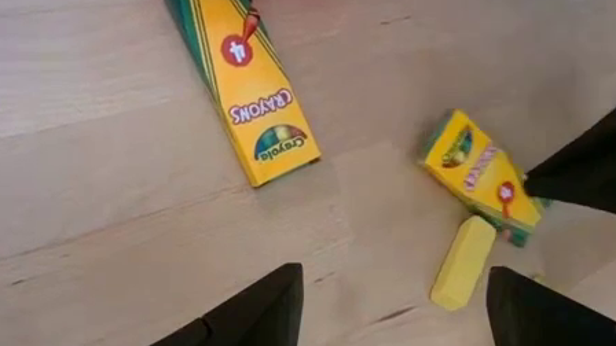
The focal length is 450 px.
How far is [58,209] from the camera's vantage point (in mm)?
199

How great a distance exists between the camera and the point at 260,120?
0.730ft

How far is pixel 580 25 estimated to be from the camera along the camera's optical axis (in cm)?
33.0

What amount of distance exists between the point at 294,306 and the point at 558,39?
0.320 meters

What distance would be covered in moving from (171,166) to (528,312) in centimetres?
17.6

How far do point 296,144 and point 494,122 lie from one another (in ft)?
0.479

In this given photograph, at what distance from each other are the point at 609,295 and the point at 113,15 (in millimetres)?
381

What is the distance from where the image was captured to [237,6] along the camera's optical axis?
22.2 centimetres

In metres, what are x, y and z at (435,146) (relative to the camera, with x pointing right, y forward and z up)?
(0.075, 0.257, 0.016)

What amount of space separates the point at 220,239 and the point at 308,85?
0.093 meters

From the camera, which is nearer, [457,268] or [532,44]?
[457,268]

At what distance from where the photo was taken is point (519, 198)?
276 millimetres

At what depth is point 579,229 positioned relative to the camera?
12.38 inches

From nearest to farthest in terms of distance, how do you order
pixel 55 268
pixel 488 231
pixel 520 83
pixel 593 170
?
pixel 55 268
pixel 593 170
pixel 488 231
pixel 520 83

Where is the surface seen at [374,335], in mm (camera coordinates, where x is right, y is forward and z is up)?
(38, 247, -93)

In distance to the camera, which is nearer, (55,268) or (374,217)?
(55,268)

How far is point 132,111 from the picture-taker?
21.3 centimetres

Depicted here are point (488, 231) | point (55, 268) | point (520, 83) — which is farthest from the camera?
point (520, 83)

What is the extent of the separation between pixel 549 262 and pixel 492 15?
0.177m

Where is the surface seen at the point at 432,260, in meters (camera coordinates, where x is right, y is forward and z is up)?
(0.077, 0.265, -0.054)

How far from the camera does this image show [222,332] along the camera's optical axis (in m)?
0.069

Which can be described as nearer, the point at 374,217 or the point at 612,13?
the point at 374,217

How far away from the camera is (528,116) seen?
0.992ft
